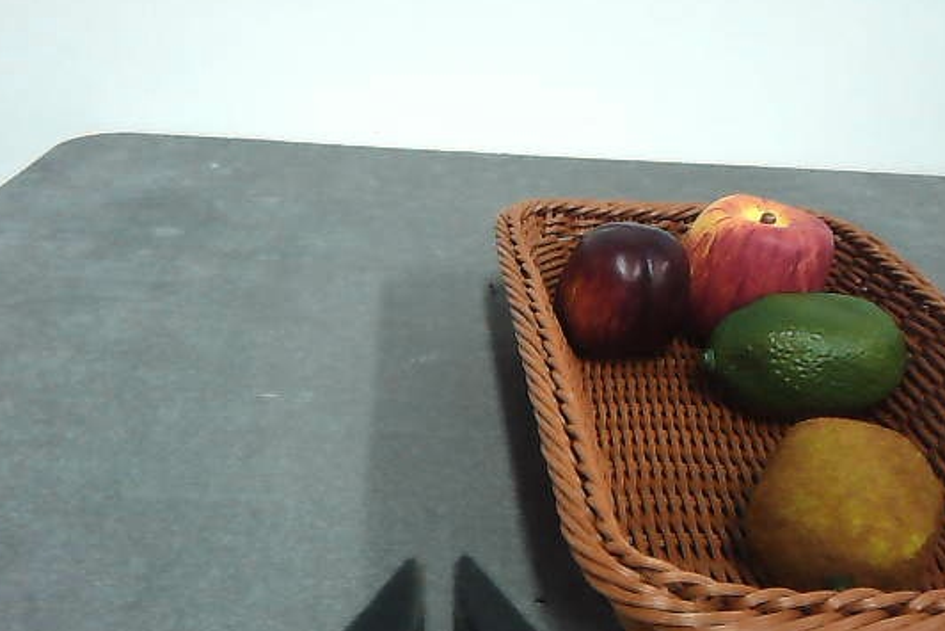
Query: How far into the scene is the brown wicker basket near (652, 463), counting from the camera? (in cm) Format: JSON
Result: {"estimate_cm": 32.8}
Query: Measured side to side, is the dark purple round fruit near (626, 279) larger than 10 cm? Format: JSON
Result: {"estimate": false}
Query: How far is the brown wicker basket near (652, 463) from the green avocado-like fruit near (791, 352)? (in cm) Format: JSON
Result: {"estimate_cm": 7.4}
